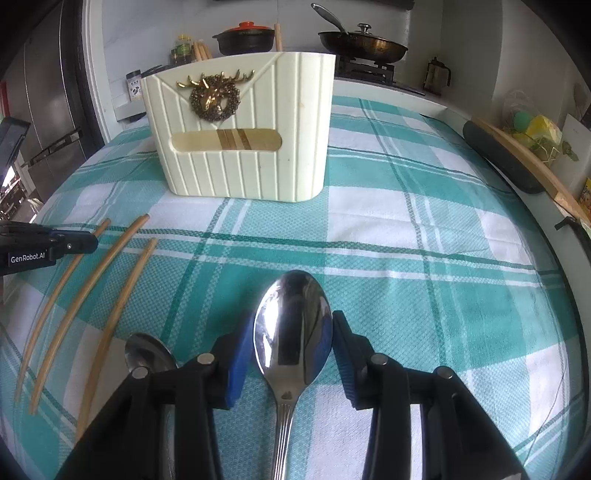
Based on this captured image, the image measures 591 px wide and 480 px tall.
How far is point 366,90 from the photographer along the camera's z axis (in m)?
0.434

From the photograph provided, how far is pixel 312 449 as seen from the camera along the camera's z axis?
0.081m

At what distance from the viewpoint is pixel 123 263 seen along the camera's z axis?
149 millimetres

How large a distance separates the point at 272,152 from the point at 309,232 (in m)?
0.067

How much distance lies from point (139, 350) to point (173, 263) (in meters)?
0.077

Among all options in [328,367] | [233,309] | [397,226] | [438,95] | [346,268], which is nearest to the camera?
[328,367]

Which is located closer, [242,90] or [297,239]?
[242,90]

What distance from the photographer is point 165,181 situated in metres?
0.220

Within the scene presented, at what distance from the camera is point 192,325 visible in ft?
0.402

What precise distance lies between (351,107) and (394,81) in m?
0.410

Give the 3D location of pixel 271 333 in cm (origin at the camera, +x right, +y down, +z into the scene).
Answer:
(-1.0, 3.7, 10.3)

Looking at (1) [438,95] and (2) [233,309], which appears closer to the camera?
(2) [233,309]

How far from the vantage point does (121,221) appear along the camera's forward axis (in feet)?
0.593

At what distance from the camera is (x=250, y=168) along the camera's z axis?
17.0 cm

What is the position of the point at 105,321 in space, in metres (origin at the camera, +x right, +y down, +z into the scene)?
(-0.133, 0.047, 0.117)

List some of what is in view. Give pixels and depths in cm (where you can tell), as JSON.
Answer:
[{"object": "steel spoon", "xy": [291, 325], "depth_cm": 10.3}, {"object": "frying pan", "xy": [362, 44]}, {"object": "wooden board", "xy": [528, 162]}, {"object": "black pot", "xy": [246, 39]}]

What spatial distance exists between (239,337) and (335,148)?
257 millimetres

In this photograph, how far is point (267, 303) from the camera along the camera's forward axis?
11.1 cm
